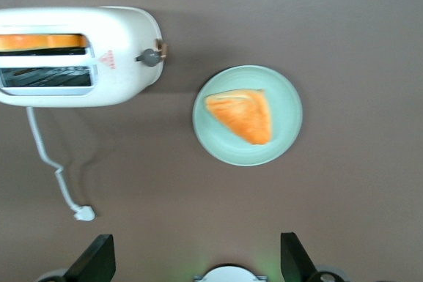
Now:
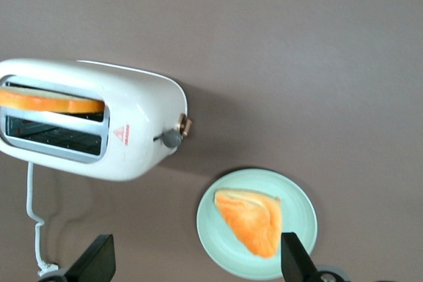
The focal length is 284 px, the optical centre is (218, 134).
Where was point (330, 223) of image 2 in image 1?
[309, 100]
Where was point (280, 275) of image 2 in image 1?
[278, 155]
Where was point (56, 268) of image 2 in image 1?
[89, 209]
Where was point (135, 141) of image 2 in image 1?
[120, 63]
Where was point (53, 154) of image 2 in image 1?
[52, 95]
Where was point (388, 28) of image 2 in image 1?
out of view
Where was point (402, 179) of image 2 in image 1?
[363, 43]
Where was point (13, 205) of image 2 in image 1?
[31, 166]
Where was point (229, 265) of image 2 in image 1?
[233, 160]
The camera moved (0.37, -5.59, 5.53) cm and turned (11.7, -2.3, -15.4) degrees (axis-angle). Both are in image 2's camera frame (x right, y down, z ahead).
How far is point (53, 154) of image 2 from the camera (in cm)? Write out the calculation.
Match in image 1: (52, 95)
Lens distortion: small
Without the rotation = (52, 95) rotated by (-11.7, 2.3, 15.4) degrees = (78, 113)
Shift in y = 113 - 154 = -41 px
Pixels from centre = 113 - 134 = -21 px
Depth = (focal length * move down - pixels from centre * move ahead) / shift = (284 * (-5.59) - (-21) * 5.53) / (-41) = (-1587.56 - (-116.13)) / (-41) = -1471.43 / (-41) = 35.9 cm
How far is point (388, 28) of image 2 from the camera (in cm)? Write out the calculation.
Match in image 1: out of view, so can't triangulate
Depth by eye ≈ 40.6 cm
